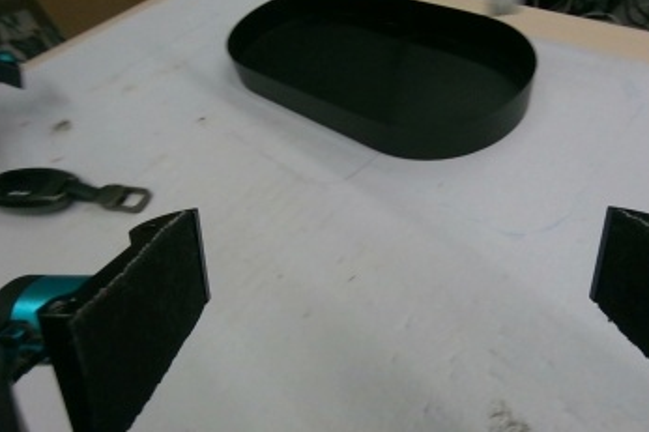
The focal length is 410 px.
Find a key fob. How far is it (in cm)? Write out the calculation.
Pixel: (30, 189)
Endpoints: (65, 206), (66, 172)
Apparent size = √((66 - 65)² + (206 - 172)²) = 34 px
Actual size ≈ 2.7 cm
Depth = focal length · actual size / apparent size = 410 · 2.7 / 34 = 32.6 cm
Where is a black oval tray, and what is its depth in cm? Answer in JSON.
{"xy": [509, 111], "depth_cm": 27.3}
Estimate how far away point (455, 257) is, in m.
0.235
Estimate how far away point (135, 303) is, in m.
0.068
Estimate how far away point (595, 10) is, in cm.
145.5
